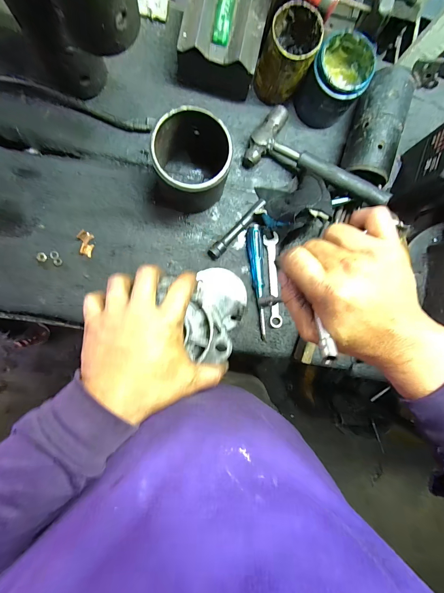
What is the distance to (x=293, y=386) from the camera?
131.5 centimetres

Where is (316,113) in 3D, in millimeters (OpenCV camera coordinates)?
(161, -309, 486)

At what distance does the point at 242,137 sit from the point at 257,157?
6.0 cm

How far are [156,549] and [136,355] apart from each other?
130 millimetres

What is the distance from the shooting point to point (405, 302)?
0.746ft

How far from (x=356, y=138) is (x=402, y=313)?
14.80 inches

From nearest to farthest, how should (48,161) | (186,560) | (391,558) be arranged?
(186,560) < (391,558) < (48,161)

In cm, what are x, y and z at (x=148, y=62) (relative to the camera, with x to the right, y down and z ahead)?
(-12.5, -39.7, 48.8)

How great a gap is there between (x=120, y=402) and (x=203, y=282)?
0.549ft

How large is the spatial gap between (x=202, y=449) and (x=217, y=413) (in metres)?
0.049

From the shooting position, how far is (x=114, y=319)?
25.8cm

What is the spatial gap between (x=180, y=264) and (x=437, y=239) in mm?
453

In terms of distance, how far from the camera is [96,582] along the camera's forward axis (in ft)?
0.479

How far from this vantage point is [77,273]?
489 mm

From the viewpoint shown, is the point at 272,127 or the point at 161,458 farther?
the point at 272,127

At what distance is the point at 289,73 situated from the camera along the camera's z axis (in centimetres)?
43.4

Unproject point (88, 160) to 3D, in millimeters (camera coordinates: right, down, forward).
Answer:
(-227, -231, 487)

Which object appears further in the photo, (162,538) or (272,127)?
(272,127)

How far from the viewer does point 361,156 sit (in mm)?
461

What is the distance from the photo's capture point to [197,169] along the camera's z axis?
1.642ft

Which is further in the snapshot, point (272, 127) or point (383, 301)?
point (272, 127)

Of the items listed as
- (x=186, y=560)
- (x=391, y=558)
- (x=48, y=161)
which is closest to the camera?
(x=186, y=560)

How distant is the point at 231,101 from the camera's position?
0.505 meters
